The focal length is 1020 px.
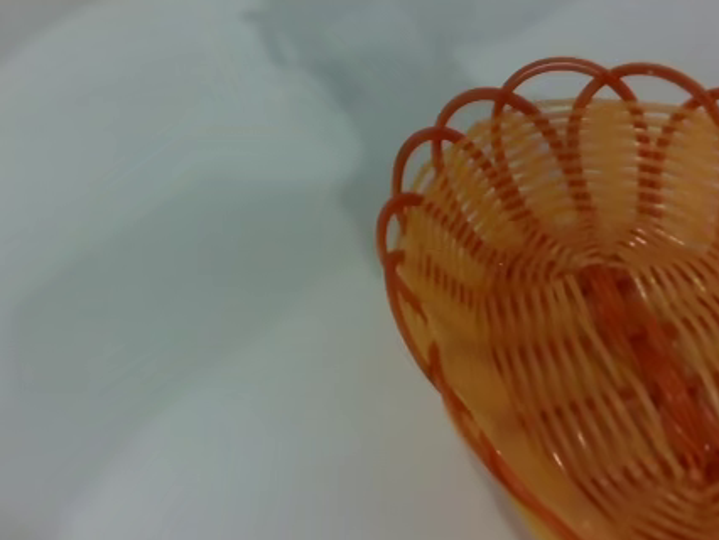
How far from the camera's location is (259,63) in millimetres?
441

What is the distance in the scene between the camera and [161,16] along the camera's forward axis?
18.57 inches

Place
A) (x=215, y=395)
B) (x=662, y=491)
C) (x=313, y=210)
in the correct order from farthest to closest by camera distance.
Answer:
(x=313, y=210) → (x=215, y=395) → (x=662, y=491)

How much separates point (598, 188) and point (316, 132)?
0.122m

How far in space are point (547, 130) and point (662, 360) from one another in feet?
0.276

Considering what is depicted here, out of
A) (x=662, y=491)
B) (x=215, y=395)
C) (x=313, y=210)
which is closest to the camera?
(x=662, y=491)

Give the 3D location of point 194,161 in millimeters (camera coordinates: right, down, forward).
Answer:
(-64, -43, 398)

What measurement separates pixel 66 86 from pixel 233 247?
13.1 centimetres

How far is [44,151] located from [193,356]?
0.433 feet

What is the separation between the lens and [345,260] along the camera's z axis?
1.166ft

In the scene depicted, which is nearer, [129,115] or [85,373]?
[85,373]

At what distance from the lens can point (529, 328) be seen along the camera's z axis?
0.999 feet

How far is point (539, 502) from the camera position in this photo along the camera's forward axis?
23.4 cm

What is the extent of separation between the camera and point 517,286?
316 millimetres

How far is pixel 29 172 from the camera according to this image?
0.401 metres

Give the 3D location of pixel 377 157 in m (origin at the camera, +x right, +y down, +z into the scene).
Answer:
(0.007, -0.043, 0.392)

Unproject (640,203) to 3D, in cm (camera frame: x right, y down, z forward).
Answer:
(8.8, -2.1, 32.9)

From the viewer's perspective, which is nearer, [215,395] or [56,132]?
[215,395]

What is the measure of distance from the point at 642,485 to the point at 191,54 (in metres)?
0.277

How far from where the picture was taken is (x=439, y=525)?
28.2 centimetres

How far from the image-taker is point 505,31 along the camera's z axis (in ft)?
1.455

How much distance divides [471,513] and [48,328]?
0.157 metres
